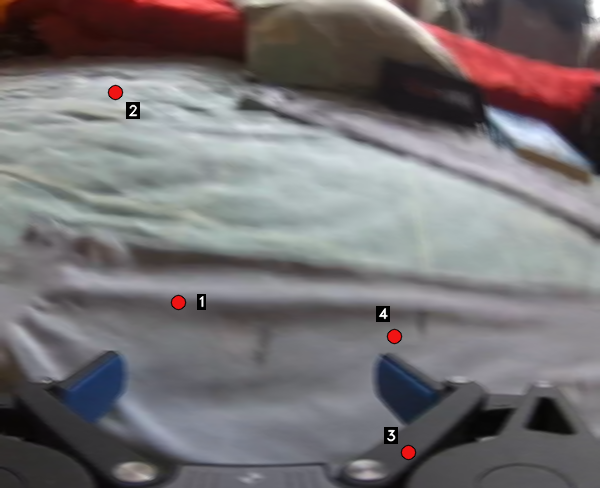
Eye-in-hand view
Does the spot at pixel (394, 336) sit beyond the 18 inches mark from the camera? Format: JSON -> {"value": false}
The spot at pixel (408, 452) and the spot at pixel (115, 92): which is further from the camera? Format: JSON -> {"value": "spot at pixel (115, 92)"}
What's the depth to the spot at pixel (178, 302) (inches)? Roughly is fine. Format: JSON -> {"value_in": 7}
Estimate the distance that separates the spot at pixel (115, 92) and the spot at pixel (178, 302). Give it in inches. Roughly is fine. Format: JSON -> {"value_in": 16}
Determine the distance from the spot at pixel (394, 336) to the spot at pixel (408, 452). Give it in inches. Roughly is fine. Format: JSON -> {"value_in": 5}
